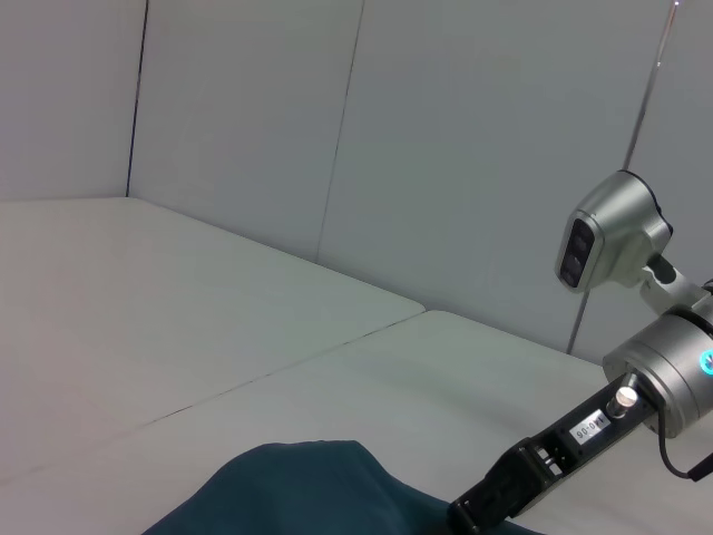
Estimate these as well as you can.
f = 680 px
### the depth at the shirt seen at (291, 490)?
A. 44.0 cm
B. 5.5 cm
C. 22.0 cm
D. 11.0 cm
A.

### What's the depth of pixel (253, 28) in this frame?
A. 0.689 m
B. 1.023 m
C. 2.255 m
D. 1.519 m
B.

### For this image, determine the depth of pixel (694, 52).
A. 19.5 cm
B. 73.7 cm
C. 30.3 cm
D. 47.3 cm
B.

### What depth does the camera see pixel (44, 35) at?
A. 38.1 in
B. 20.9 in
A.

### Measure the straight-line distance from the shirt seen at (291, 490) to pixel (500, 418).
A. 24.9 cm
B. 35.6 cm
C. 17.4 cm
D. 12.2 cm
A.

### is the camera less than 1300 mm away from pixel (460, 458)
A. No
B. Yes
B.

